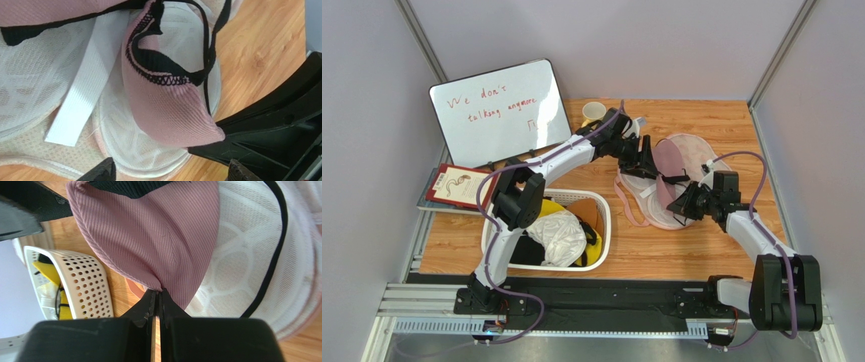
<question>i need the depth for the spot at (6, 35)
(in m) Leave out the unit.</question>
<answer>0.179</answer>
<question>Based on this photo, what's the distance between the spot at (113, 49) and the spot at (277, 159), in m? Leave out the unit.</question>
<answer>0.148</answer>
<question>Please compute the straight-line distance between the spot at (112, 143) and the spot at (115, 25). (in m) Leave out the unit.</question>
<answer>0.091</answer>
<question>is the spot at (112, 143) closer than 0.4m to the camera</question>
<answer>Yes.</answer>
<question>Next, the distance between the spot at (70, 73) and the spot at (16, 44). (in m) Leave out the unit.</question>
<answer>0.037</answer>
